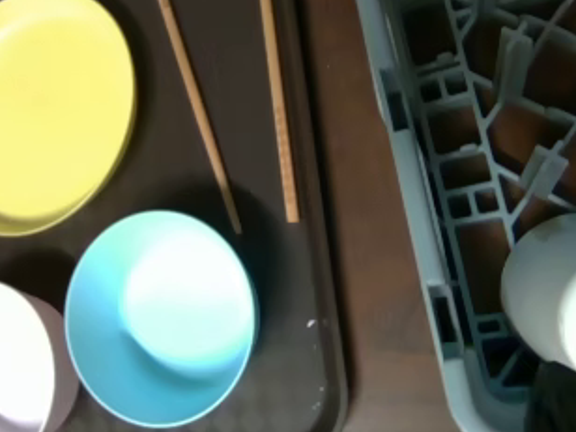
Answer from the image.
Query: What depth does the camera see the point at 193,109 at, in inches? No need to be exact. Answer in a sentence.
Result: The range from the camera to the point at 193,109 is 15 in.
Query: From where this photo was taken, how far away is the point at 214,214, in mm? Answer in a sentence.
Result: Along the camera's viewing axis, the point at 214,214 is 382 mm out.
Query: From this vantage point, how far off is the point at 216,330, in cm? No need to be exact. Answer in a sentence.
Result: From the viewpoint of this photo, the point at 216,330 is 37 cm away.
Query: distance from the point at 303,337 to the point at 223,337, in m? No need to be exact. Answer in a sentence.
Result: The direct distance between the point at 303,337 and the point at 223,337 works out to 0.05 m.
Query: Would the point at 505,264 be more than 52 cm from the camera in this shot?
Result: no
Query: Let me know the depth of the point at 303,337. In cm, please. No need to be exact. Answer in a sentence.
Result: From where the picture was taken, the point at 303,337 is about 36 cm away.
